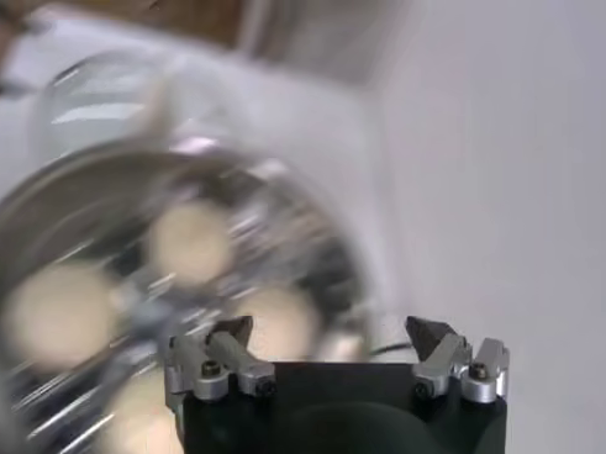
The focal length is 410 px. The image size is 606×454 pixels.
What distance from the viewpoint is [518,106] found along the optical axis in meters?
0.468

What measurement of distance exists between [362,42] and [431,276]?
611 millimetres

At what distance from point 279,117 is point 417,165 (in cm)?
24.9

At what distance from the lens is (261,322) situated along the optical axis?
1.144ft

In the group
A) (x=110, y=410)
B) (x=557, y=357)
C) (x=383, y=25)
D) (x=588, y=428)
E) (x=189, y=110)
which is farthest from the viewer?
(x=383, y=25)

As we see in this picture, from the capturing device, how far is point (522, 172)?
17.73 inches

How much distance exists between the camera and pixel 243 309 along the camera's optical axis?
1.182ft

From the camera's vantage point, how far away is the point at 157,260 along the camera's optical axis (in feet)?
1.199

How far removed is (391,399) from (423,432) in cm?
1.9

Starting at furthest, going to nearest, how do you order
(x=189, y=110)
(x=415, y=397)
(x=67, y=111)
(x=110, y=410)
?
(x=189, y=110) → (x=67, y=111) → (x=110, y=410) → (x=415, y=397)

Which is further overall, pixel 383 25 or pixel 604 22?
pixel 383 25

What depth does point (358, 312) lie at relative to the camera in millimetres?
336

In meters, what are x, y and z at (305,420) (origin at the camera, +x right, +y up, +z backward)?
(0.001, -0.062, -0.130)

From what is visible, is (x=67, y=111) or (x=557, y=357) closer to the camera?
(x=557, y=357)

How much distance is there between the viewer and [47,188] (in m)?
0.303

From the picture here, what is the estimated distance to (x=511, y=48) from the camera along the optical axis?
0.492 meters

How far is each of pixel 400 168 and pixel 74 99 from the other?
0.520 m

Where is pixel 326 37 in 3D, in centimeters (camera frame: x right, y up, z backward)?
(6.9, 54.9, -116.9)

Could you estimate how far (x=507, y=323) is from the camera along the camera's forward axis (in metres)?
0.435

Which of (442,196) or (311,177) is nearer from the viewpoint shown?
(442,196)

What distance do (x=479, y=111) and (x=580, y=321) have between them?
11.66 inches

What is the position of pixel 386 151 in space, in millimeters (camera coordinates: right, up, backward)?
(157, 142, -753)

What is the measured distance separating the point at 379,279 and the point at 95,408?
1.380 feet
